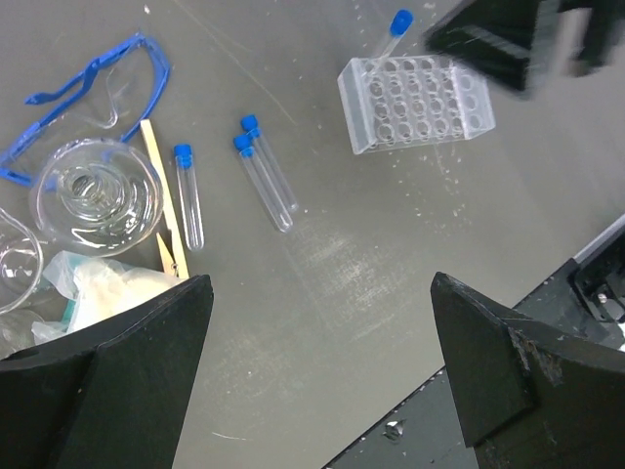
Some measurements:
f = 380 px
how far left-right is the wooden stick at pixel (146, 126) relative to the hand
5.3 in left
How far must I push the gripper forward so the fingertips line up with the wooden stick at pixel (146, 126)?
approx. 6.7 in
